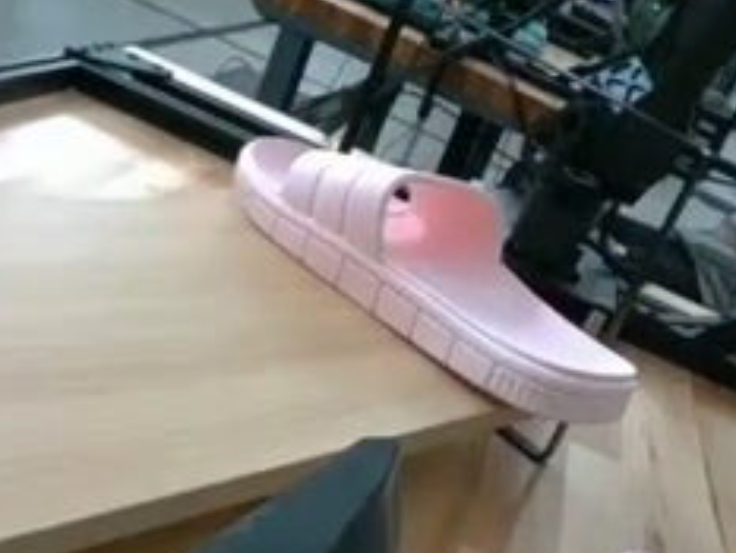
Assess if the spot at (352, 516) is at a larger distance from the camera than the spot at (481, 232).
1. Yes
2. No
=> 2. No
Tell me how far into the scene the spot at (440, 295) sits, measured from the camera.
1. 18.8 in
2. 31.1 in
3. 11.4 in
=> 1. 18.8 in
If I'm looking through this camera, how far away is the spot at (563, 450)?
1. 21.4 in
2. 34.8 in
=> 1. 21.4 in
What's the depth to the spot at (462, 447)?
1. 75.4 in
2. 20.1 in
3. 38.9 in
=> 2. 20.1 in
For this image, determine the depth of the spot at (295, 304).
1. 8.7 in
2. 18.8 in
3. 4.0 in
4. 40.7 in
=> 2. 18.8 in
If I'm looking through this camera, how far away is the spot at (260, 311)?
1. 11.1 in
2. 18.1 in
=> 2. 18.1 in
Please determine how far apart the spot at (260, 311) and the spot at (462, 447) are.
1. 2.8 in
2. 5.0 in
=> 2. 5.0 in
